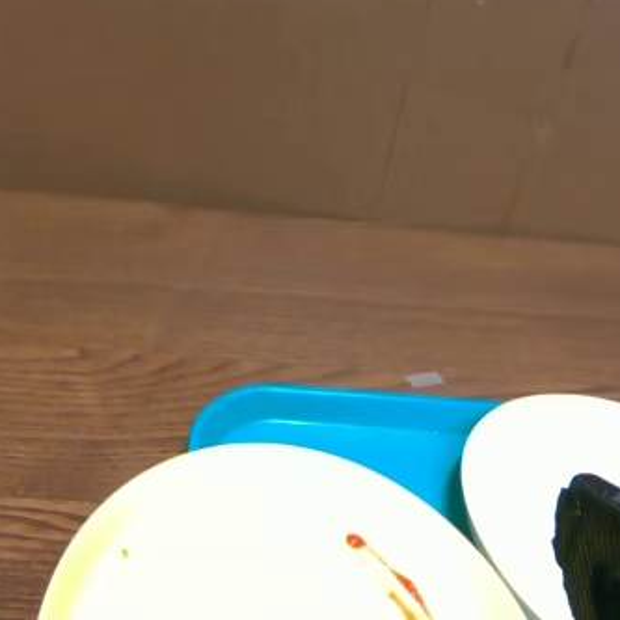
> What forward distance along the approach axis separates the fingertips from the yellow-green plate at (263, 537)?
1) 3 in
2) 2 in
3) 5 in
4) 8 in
3
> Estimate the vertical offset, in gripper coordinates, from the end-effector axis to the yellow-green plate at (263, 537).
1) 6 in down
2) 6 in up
1
